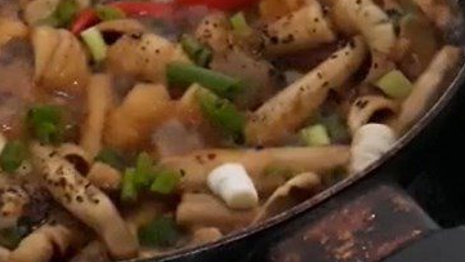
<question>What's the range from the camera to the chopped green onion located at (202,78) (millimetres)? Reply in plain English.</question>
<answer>The depth at the chopped green onion located at (202,78) is 559 millimeters.</answer>
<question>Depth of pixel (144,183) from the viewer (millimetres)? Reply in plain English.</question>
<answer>Judging by eye, pixel (144,183) is 533 millimeters from the camera.</answer>
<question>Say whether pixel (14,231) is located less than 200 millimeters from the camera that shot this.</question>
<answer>no</answer>
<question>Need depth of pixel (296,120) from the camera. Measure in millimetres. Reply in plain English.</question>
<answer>Relative to the camera, pixel (296,120) sits at a depth of 554 millimeters.</answer>
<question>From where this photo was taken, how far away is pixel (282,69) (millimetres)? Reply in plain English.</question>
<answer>The estimated depth of pixel (282,69) from the camera is 577 millimeters.</answer>
